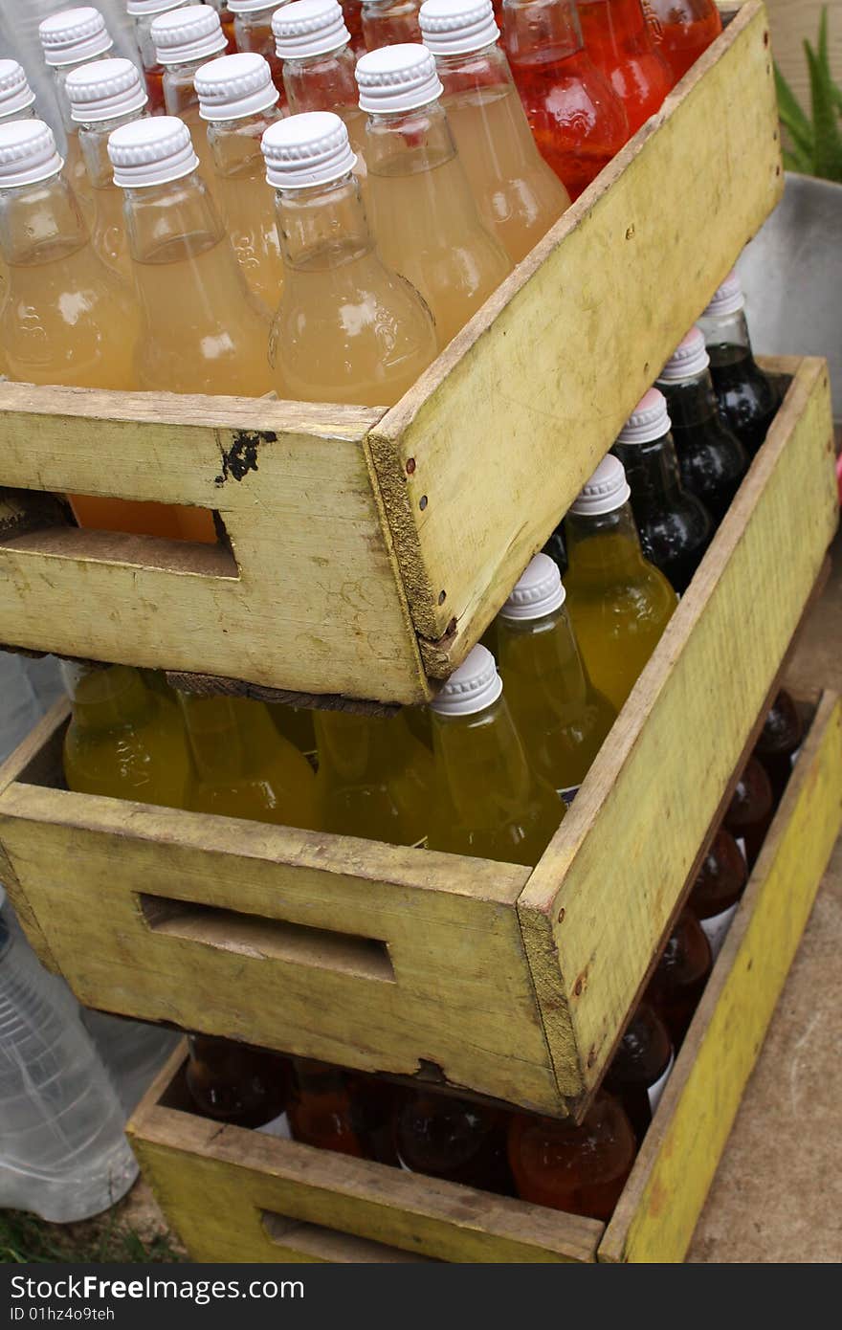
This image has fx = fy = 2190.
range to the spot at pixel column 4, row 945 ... 1.08 m
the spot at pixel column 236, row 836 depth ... 0.83 m
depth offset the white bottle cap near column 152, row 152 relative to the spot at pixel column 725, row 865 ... -0.34 m
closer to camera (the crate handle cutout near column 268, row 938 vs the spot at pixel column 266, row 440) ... The spot at pixel column 266, row 440
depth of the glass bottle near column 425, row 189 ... 0.76 m
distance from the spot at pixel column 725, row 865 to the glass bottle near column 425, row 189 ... 0.44 m
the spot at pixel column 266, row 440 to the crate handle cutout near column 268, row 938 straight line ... 0.23 m
